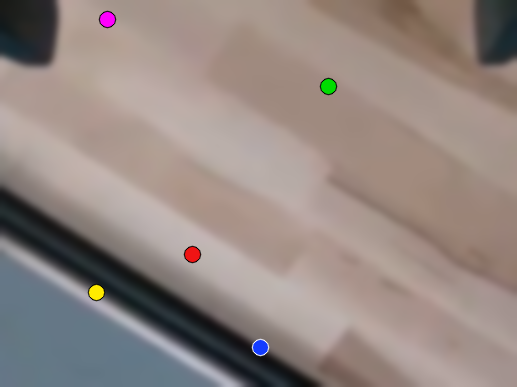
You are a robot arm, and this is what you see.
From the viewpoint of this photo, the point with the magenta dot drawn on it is 42.5 centimetres away.
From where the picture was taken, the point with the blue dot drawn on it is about 48.5 centimetres away.
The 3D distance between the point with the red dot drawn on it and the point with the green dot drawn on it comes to 14.6 centimetres.
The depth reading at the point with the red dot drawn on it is 46.9 centimetres.
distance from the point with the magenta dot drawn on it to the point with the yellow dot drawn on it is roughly 17.8 centimetres
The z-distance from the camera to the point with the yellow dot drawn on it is 47.4 centimetres.
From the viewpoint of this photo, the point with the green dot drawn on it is 41.4 centimetres away.
